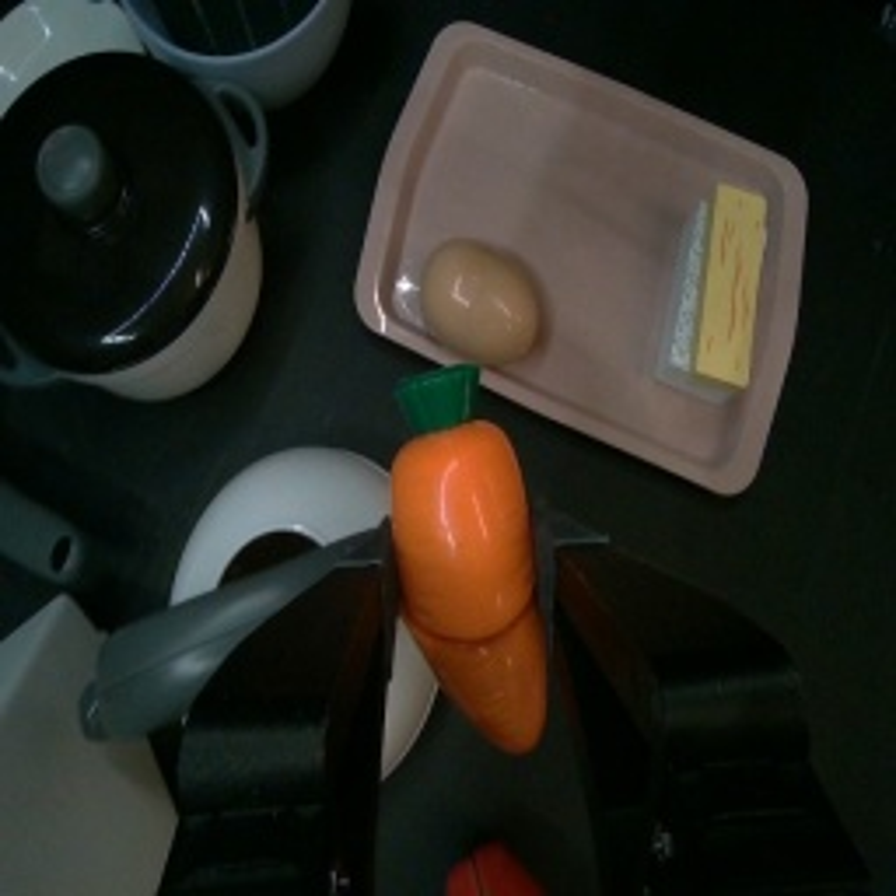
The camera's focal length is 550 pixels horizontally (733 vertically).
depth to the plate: 31.0 cm
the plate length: 23.3 cm
